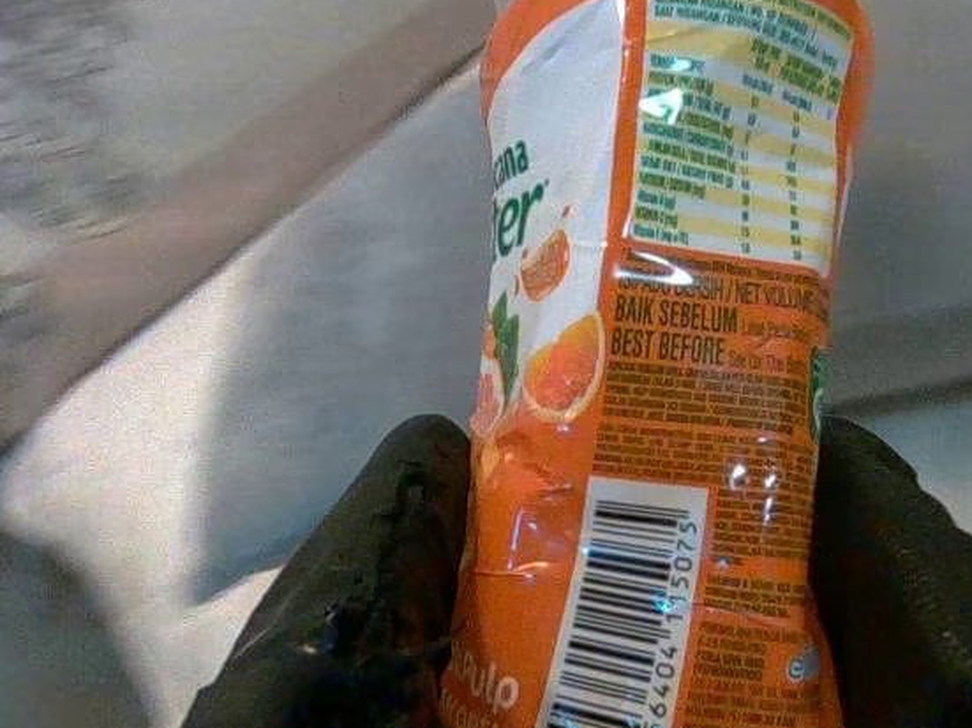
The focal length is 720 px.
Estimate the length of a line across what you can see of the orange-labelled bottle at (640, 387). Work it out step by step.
Actual size ≈ 3.7 cm
Opposite edges: (481, 381), (821, 394)
Apparent size = √((821 - 481)² + (394 - 381)²) = 340 px
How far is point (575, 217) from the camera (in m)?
0.075
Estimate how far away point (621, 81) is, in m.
0.074
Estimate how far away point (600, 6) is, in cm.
7.7
